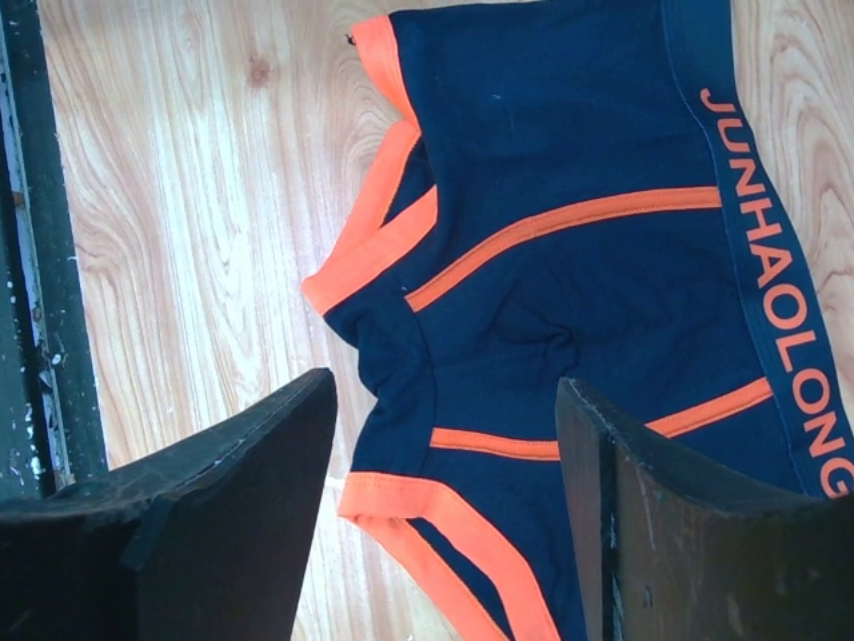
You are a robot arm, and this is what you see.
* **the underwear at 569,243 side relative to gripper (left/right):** right
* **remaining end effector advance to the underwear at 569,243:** 11 cm
